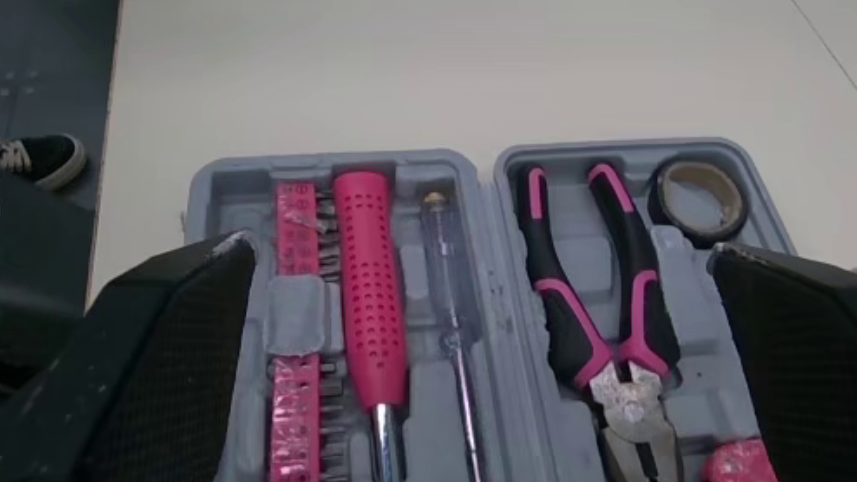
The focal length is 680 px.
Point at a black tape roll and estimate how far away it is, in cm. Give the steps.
Pixel: (706, 175)
Opposite edges: (654, 174), (741, 227)
Span in pixels = √((741 - 654)² + (227 - 174)²) = 102 px
Physical span ≈ 4.3 cm
Distance from the camera = focal length · physical span / span in pixels = 680 · 4.3 / 102 = 28.7 cm
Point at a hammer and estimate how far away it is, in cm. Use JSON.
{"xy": [372, 292], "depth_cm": 25.4}
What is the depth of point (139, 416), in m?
0.062
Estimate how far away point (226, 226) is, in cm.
28.2
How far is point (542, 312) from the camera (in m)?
0.257
